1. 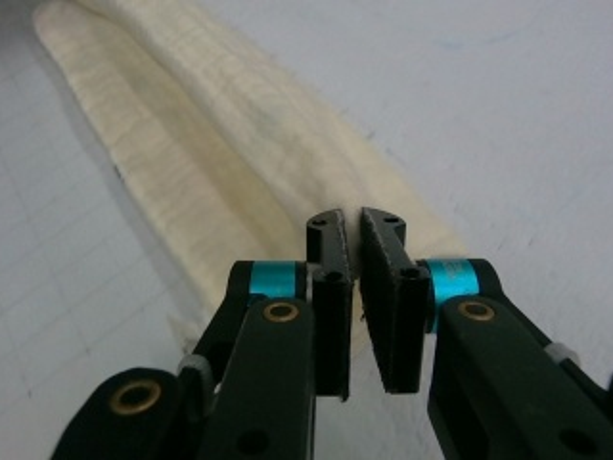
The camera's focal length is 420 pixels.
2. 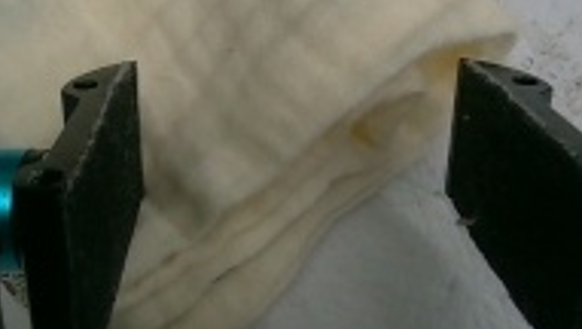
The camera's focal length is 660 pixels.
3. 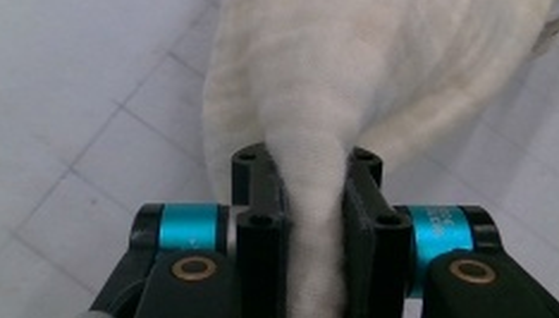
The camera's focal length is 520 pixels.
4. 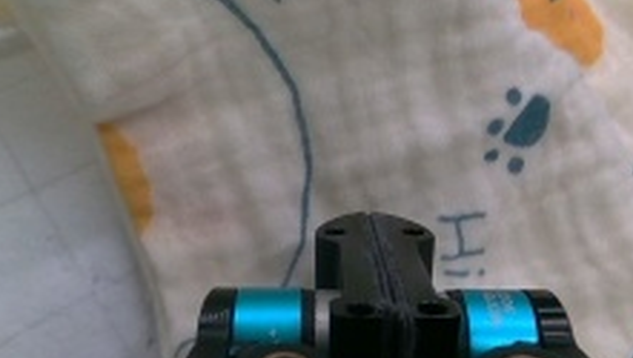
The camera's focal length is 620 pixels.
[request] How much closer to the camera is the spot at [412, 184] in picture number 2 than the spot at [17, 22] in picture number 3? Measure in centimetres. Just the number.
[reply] 2.5
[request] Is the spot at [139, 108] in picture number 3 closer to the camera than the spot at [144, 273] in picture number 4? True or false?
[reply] False.
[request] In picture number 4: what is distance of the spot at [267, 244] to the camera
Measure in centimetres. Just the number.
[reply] 9.9
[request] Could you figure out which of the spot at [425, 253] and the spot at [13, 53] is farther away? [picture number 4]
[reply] spot at [13, 53]
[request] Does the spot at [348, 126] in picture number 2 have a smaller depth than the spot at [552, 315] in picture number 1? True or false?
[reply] True.
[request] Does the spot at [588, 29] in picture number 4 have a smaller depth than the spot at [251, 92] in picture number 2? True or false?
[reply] False.
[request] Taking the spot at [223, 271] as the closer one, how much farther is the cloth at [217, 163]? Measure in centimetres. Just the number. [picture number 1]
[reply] 2.6
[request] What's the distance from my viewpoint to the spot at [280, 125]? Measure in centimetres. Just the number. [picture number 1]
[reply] 14.1
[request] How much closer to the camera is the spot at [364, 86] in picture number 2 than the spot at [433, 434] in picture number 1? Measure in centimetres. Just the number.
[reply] 2.5
